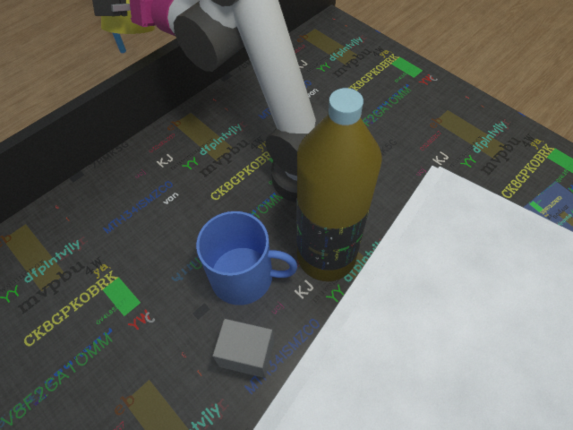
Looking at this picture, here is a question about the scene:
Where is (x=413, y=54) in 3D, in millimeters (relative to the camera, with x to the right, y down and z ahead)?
(250, -318, 890)

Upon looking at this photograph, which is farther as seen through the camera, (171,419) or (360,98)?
(171,419)

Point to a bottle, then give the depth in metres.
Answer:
(335, 188), 0.446 metres

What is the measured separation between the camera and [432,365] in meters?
0.340

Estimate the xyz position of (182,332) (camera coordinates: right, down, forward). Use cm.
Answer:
(-14.2, 16.0, 61.2)

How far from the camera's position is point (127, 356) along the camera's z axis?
597mm

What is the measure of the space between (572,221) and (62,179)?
0.736 meters

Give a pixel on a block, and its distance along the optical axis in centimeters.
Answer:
(243, 348), 54.1 centimeters

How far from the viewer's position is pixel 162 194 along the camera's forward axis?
2.391 feet

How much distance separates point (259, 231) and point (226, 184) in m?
0.167

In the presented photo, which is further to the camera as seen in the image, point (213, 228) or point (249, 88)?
point (249, 88)

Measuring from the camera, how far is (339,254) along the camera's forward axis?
57.3cm

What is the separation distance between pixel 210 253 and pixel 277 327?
0.447 feet

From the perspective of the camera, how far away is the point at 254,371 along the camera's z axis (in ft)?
1.825

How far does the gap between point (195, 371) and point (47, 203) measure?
373mm

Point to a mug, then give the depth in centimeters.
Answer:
[237, 253], 66.8 centimeters

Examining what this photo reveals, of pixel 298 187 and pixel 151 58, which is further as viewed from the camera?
pixel 151 58

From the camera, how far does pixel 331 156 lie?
0.430 meters

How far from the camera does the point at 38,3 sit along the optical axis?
212.2 cm

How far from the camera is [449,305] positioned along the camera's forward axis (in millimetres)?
364
